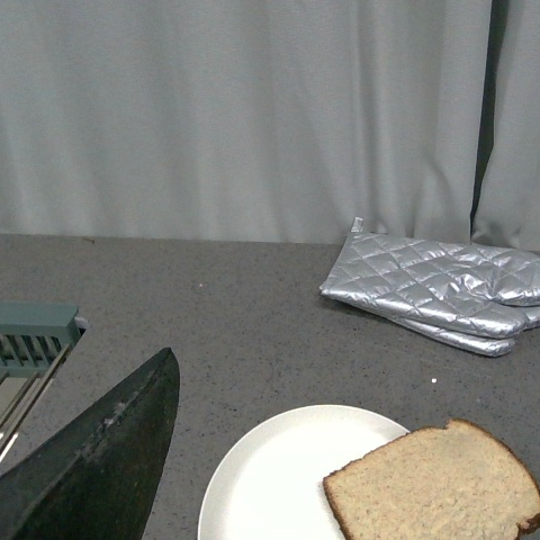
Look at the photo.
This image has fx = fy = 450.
Prompt: Relative to my fingertips, how far to the side is the bread at (432, 489) (centimeters)? Roughly is fine.
Response: 7 centimetres to the right

Prompt: How far ahead of your fingertips is the bread at (432, 489), counting only the way the gripper faces (centimeters)? Roughly is fine.
Response: approximately 12 centimetres

Prompt: wrist view, how much up or down to line the jaws with the bread at (432, 489) (centimeters)? Roughly is fine.
Response: 23 centimetres down

